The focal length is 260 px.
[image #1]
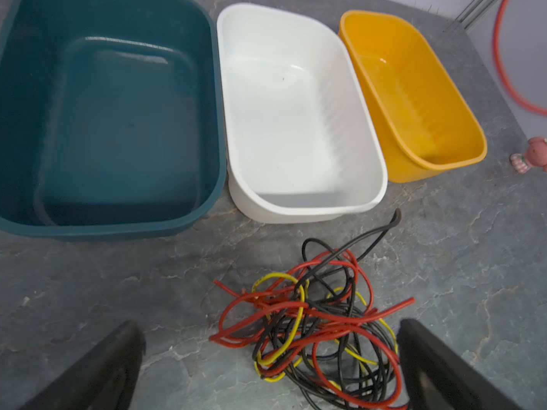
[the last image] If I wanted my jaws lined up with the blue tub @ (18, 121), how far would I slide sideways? left by 19.2 centimeters
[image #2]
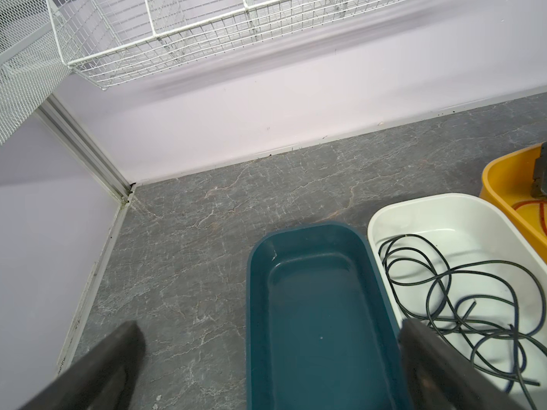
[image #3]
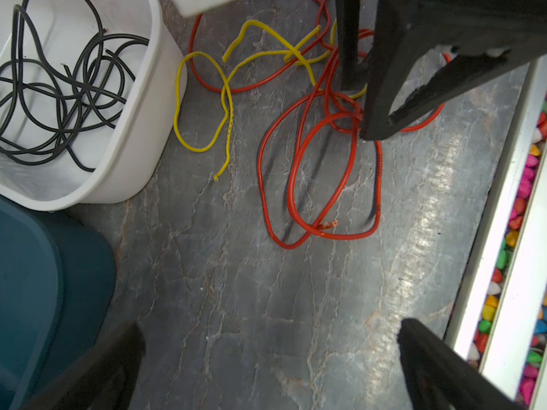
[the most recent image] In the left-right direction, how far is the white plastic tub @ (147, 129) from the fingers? left by 8.3 centimeters
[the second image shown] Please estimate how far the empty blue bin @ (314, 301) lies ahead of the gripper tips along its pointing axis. 20.1 centimeters
